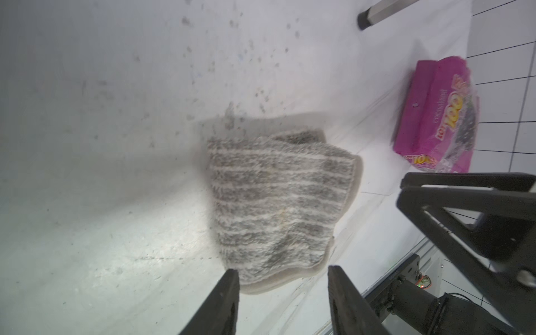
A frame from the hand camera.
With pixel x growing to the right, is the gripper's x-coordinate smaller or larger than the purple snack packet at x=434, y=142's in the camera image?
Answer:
Smaller
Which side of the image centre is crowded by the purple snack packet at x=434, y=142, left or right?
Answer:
Right
